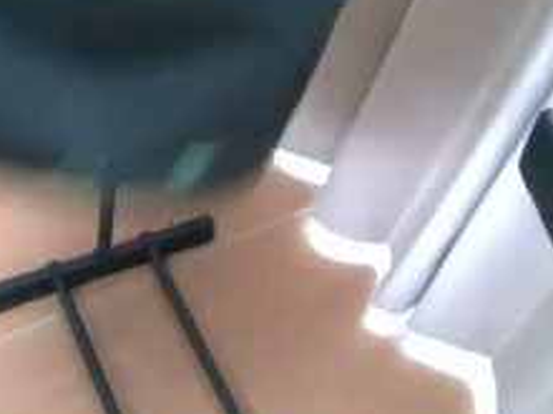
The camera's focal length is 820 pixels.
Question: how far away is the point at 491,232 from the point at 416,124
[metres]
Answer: 0.205 metres

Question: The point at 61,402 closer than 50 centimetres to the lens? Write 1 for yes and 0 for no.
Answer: 0

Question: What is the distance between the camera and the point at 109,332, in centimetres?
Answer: 133.0 centimetres

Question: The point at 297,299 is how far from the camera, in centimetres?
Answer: 145.3 centimetres

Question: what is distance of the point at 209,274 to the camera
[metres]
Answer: 1.440 metres

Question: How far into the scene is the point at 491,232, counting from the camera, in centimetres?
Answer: 121.7 centimetres

